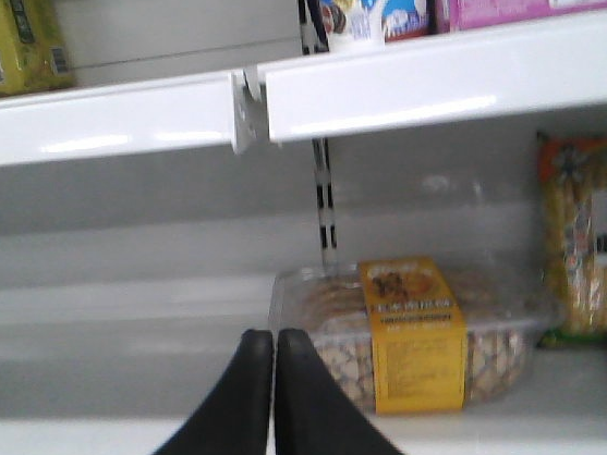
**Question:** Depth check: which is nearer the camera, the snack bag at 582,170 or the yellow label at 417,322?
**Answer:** That would be the yellow label.

